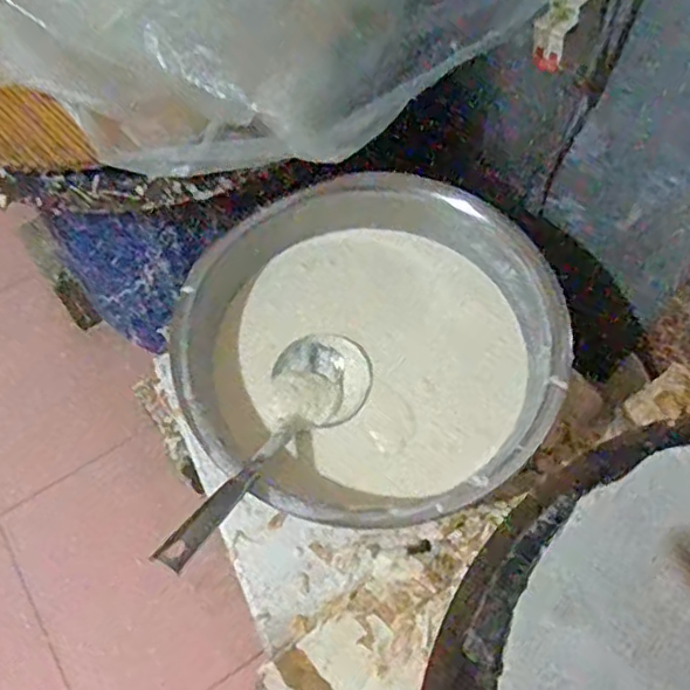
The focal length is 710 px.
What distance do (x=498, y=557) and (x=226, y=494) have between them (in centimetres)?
24.4

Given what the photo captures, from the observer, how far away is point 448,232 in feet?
2.678

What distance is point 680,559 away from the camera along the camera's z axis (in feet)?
1.524

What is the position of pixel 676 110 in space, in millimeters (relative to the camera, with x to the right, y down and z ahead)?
(352, -249, 753)

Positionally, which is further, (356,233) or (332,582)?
(356,233)

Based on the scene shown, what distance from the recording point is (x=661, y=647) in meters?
0.453

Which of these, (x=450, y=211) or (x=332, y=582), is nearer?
(x=332, y=582)

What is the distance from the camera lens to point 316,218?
0.816 meters

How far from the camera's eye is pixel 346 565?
2.415ft

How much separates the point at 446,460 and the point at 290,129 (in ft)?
1.290

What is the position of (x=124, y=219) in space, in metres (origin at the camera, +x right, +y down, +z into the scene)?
(-0.242, -0.138, 0.778)

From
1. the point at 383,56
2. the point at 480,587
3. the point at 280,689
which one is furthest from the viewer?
the point at 383,56

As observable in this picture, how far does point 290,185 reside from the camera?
0.796 meters

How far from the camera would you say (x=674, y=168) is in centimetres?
77.9

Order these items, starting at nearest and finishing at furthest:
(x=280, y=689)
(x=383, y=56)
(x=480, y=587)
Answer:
1. (x=480, y=587)
2. (x=280, y=689)
3. (x=383, y=56)

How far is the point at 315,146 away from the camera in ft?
2.585

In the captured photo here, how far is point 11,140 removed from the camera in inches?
31.18

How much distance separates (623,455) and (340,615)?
0.350m

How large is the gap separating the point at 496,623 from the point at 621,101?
1.913 feet

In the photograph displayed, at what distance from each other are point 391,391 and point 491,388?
4.14 inches

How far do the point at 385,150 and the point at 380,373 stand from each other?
260mm

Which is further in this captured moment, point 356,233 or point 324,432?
point 356,233

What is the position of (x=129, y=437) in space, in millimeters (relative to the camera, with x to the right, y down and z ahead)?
(-367, 158, 1206)
